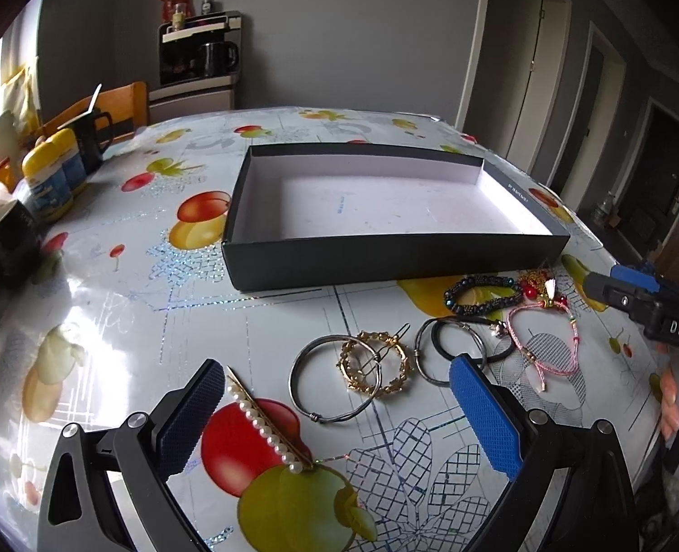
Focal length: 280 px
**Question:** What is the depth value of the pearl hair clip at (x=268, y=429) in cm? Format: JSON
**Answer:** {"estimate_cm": 11.2}

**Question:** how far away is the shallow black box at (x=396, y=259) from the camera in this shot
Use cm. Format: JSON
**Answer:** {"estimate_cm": 17.7}

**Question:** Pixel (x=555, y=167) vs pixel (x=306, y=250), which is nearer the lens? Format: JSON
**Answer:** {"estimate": "pixel (x=306, y=250)"}

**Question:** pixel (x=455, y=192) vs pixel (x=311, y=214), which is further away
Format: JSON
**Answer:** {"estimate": "pixel (x=455, y=192)"}

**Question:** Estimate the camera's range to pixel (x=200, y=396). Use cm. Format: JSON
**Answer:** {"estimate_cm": 8.5}

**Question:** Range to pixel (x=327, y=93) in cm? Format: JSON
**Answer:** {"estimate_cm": 121.8}

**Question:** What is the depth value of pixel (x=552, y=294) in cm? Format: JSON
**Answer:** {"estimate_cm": 18.3}

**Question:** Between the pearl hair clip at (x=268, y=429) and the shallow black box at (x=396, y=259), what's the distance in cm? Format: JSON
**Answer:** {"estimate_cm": 12.5}

